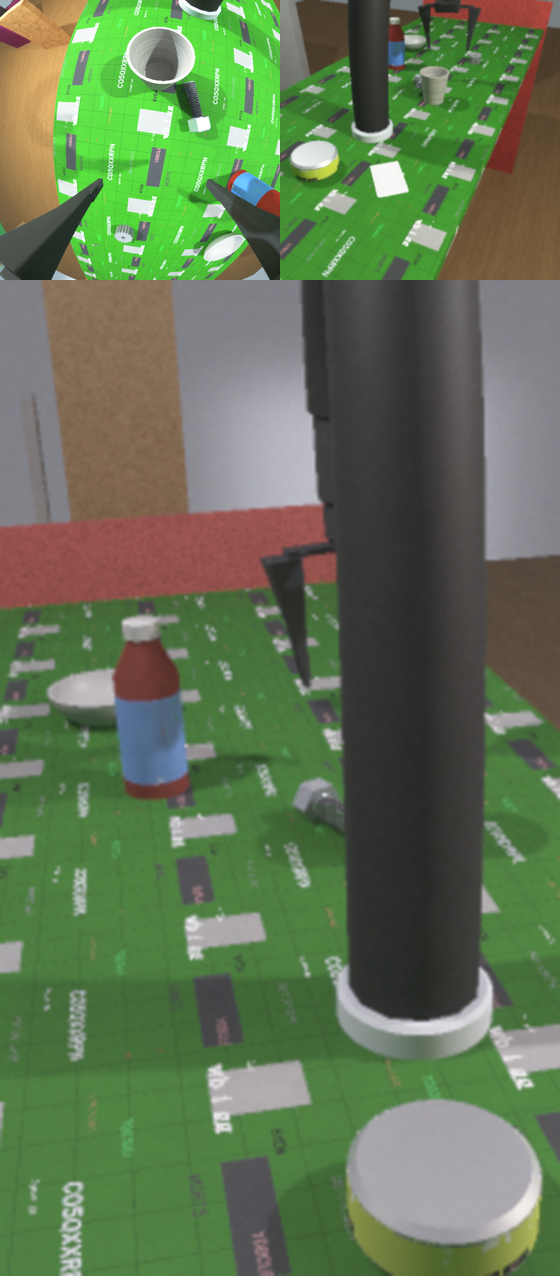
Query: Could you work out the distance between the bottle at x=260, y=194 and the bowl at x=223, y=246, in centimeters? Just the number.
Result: 25.8
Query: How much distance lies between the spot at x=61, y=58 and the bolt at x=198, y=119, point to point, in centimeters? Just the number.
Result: 150.5
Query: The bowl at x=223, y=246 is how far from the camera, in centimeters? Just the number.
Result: 23.5
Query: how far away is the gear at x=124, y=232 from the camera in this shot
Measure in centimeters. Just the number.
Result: 22.2
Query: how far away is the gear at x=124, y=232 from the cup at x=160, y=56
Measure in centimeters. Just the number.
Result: 32.2
